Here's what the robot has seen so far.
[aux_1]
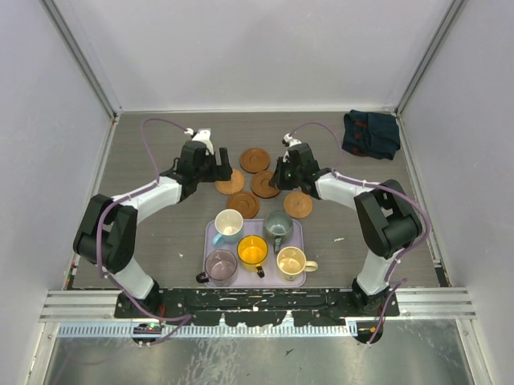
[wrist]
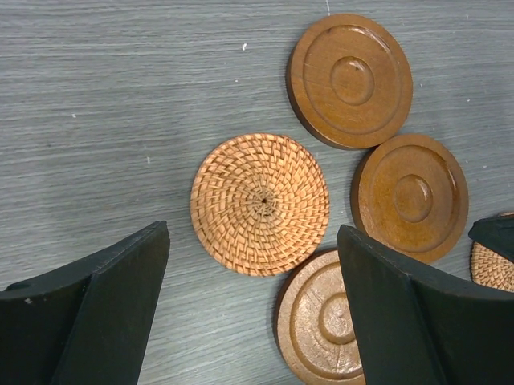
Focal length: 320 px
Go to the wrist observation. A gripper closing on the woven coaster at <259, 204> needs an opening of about 4.2 inches.
